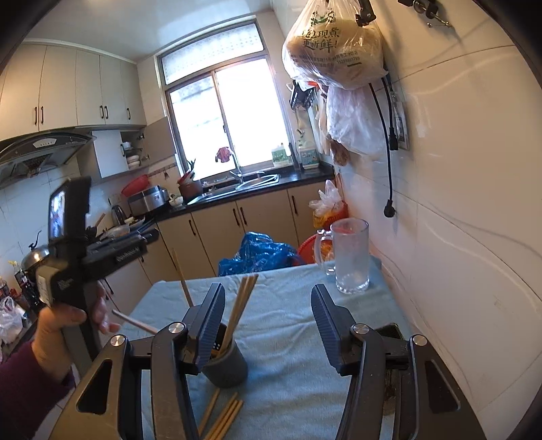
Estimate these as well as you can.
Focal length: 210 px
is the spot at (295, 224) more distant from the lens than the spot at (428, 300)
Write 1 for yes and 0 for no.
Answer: 1
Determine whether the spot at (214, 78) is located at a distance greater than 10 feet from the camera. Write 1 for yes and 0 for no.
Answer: 0
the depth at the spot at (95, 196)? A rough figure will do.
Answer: 5 feet
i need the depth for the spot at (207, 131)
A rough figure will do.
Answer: 6 feet
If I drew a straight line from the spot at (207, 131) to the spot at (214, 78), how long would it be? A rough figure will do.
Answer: 2 feet
